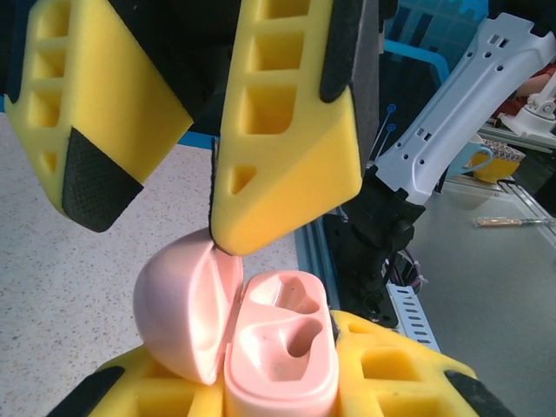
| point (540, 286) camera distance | 22 inches |
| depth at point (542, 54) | 12 inches |
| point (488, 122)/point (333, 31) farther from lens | point (488, 122) |
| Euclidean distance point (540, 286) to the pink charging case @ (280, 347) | 27 inches |
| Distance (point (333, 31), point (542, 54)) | 14 inches |
